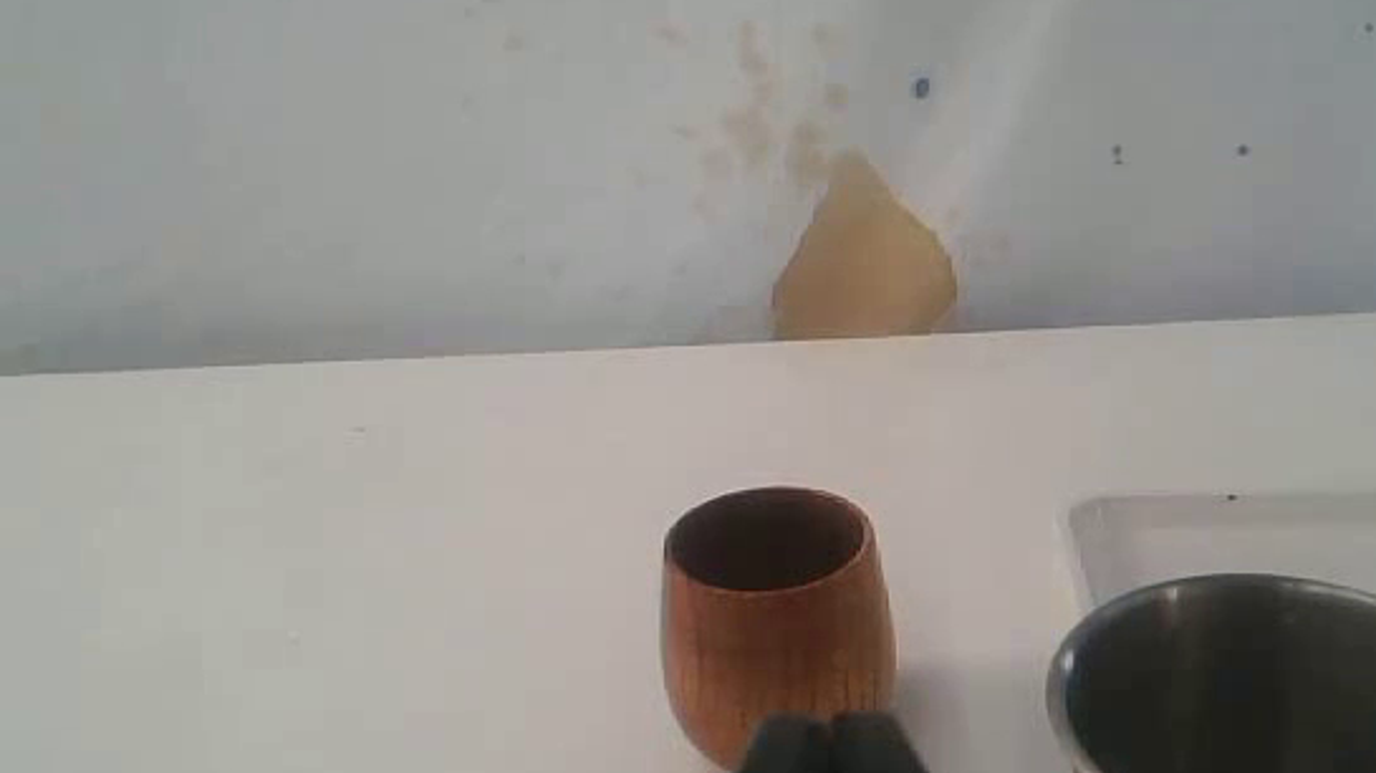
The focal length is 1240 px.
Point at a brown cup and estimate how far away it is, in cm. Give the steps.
Location: (776, 620)
Edge pixels: (662, 644), (885, 598)
Size in pixels = √((885 − 662)² + (644 − 598)²) = 228 px
Actual size ≈ 6.9 cm
Distance = focal length × actual size / size in pixels = 1240 × 6.9 / 228 = 37.5 cm
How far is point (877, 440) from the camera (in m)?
0.60
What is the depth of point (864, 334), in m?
0.73
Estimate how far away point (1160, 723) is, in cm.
31.8
